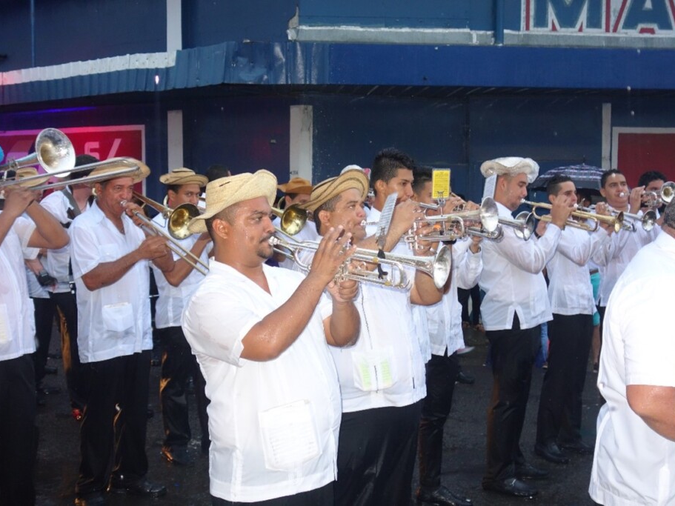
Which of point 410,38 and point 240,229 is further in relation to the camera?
point 410,38

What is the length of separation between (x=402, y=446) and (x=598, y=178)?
7902 millimetres

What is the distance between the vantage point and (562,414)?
7.01m

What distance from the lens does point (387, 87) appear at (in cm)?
1123

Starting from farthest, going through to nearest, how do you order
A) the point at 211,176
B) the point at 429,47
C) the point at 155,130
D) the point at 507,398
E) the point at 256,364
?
the point at 155,130 → the point at 429,47 → the point at 211,176 → the point at 507,398 → the point at 256,364

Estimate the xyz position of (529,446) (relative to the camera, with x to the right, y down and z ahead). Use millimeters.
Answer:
(1637, 1650, 7142)

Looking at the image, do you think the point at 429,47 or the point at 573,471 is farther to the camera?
the point at 429,47

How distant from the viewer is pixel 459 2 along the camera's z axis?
11.6 m

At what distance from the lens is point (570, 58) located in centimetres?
1139

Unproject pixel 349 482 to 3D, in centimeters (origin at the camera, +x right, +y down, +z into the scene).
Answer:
(6, 118, 430)

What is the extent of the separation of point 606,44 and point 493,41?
169 centimetres

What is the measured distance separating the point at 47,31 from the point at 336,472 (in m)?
13.0

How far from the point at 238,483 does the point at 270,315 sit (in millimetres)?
686

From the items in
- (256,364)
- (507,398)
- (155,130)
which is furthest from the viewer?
(155,130)

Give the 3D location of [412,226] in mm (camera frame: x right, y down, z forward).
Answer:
(426, -152, 4779)

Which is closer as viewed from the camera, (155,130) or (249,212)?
(249,212)

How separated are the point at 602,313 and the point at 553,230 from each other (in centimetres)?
246

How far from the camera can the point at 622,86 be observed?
1148cm

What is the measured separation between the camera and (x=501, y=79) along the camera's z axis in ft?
36.6

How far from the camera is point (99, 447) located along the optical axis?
571 centimetres

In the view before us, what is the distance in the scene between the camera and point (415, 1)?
1140 cm

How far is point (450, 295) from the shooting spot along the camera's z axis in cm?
621

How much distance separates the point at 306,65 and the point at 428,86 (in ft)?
5.42
